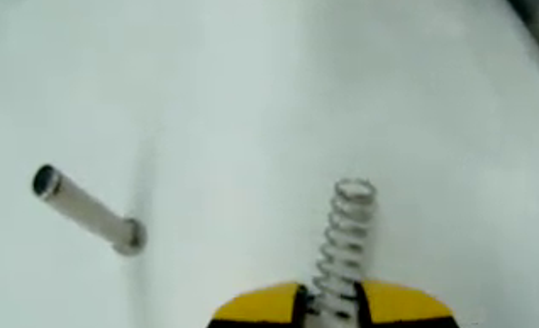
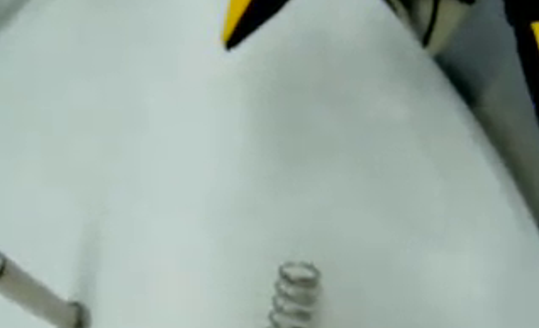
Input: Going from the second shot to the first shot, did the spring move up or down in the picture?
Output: up
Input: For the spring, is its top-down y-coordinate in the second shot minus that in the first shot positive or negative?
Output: positive
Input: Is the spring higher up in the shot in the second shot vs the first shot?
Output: no
